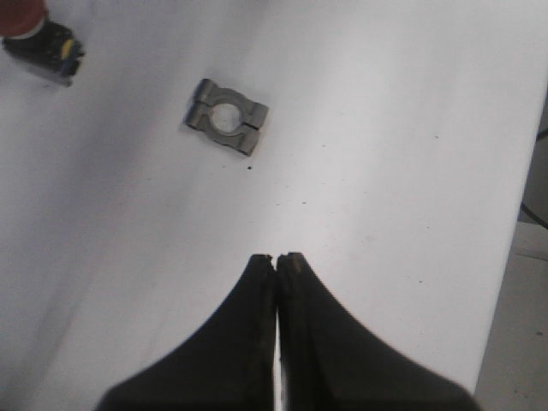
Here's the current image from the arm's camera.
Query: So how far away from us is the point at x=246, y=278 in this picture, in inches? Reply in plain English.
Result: Its depth is about 4.3 in.
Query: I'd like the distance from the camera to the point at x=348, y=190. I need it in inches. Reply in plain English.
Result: 12.7 in.
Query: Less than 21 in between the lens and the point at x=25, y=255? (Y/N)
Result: Y
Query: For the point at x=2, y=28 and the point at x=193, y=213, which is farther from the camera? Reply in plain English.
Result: My answer is the point at x=193, y=213.
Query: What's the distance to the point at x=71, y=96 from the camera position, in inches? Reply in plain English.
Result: Around 12.0 in.
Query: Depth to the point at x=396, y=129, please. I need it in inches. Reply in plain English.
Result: The depth is 13.3 in.
